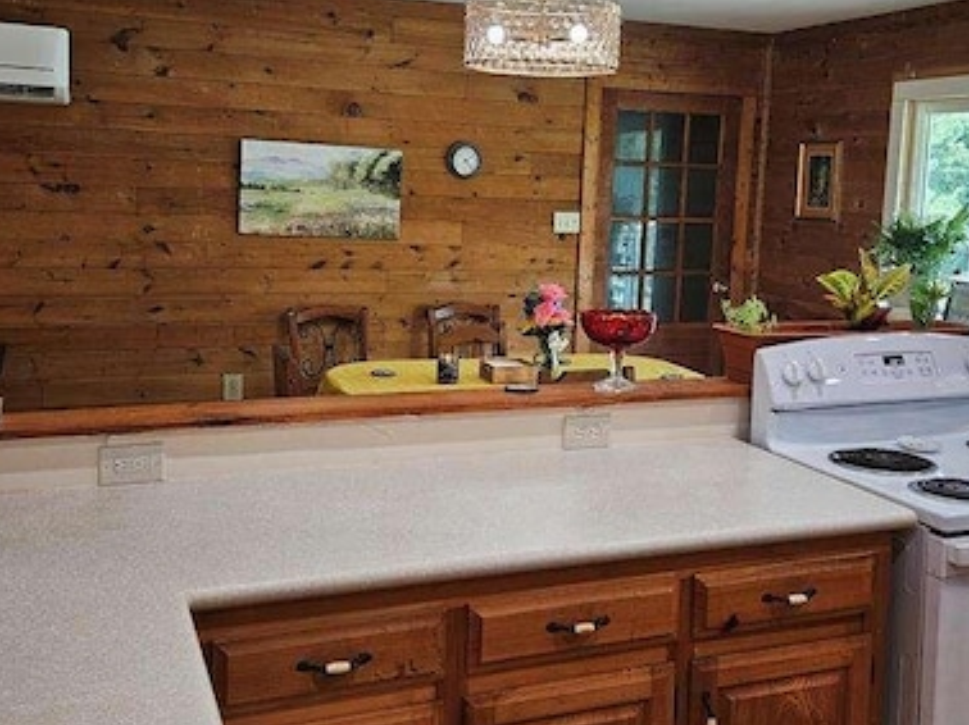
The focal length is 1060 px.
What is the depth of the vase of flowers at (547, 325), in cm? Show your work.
Edges: (546, 282), (549, 381)
Real size ~ 26.8 cm
Size in the image = sqrt((549 - 546)**2 + (381 - 282)**2) = 99 px
Distance from the camera = focal length * real size / size in the image = 1060 * 26.8 / 99 = 286.9 cm
